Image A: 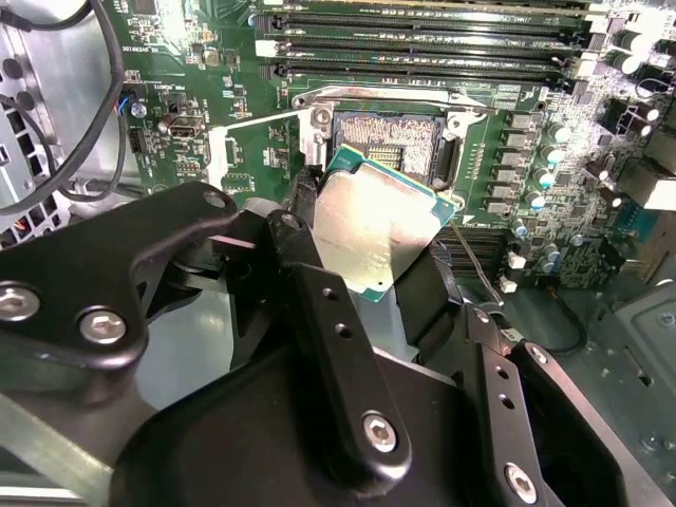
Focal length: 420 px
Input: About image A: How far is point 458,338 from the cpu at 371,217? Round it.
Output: 5 centimetres
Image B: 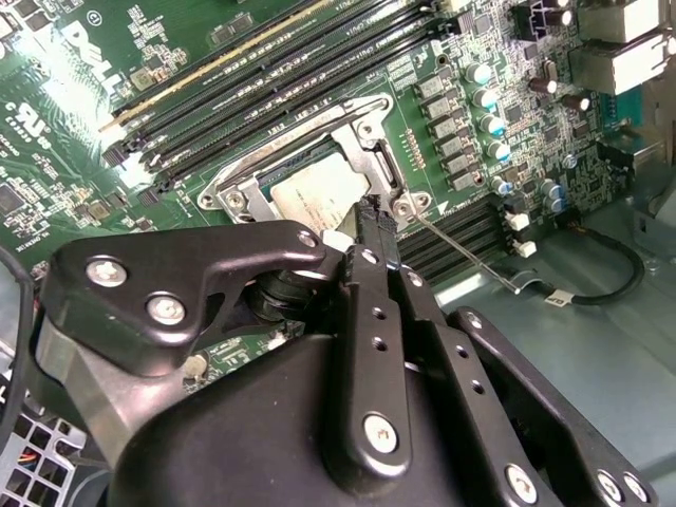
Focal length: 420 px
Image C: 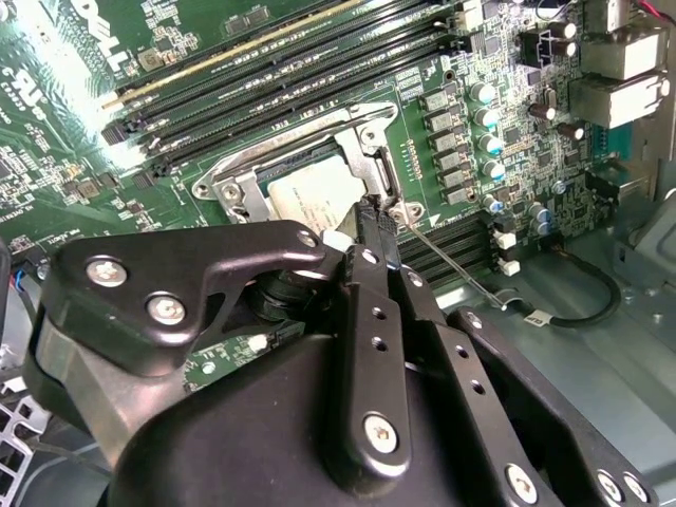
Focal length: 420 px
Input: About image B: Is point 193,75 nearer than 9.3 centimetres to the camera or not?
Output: no
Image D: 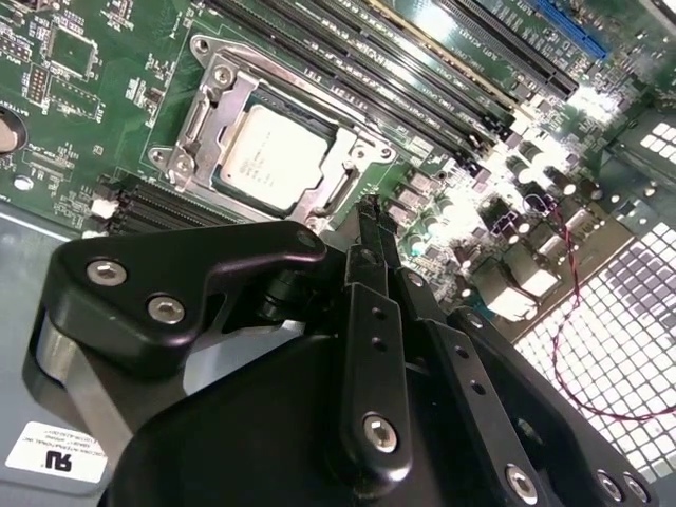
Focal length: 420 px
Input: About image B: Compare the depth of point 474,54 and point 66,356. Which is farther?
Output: point 474,54
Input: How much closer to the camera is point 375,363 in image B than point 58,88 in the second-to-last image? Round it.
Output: 9 centimetres
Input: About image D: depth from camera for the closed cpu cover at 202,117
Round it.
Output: 18 centimetres
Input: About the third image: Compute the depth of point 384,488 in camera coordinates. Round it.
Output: 6 centimetres
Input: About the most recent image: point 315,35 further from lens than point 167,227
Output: no
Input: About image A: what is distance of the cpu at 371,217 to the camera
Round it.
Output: 14 centimetres
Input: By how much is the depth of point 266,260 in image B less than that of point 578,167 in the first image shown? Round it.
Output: 14 centimetres
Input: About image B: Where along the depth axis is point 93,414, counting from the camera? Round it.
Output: 7 centimetres
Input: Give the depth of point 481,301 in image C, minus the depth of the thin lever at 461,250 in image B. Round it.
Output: 5 centimetres
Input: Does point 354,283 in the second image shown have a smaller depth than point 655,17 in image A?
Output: yes
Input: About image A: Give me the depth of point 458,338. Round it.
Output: 11 centimetres
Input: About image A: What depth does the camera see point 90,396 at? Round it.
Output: 6 centimetres
